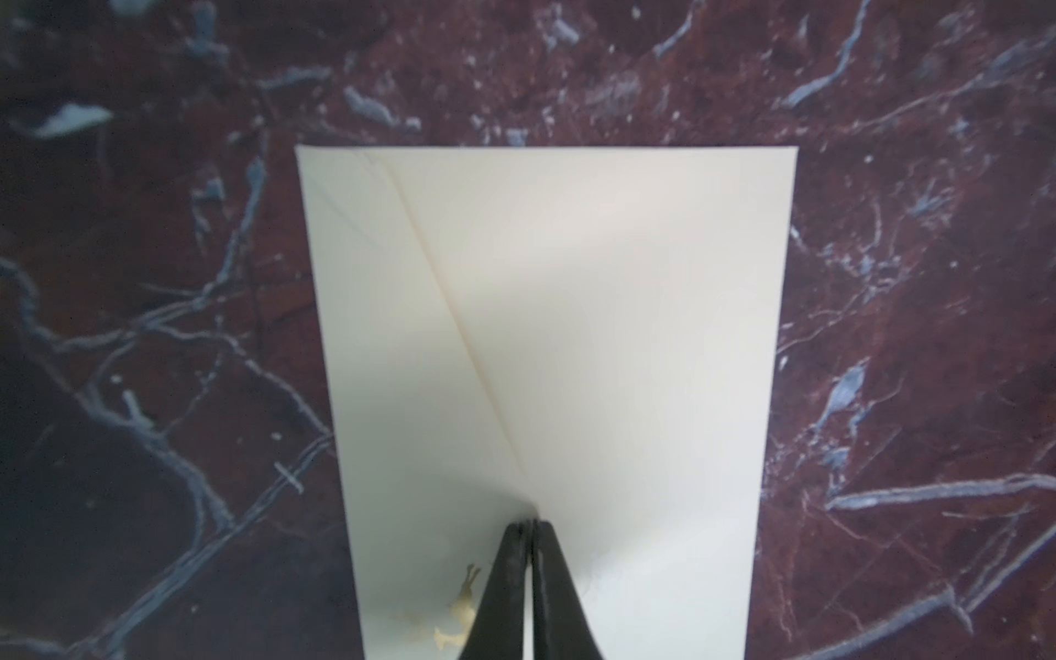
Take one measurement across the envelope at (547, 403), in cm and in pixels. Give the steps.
Real span ≈ 11.1 cm
Endpoints: (332, 403), (768, 403)
Apparent span = 768 − 332 = 436 px
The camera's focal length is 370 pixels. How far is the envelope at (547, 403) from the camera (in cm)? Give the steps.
Depth = focal length × real span ÷ apparent span = 370 × 11.1 ÷ 436 = 9.4 cm
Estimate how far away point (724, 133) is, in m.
0.09
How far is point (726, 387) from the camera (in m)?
0.10
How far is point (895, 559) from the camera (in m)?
0.11
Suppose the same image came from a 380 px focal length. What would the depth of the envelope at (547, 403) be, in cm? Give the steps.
Depth = focal length × real span ÷ apparent span = 380 × 11.1 ÷ 436 = 9.7 cm
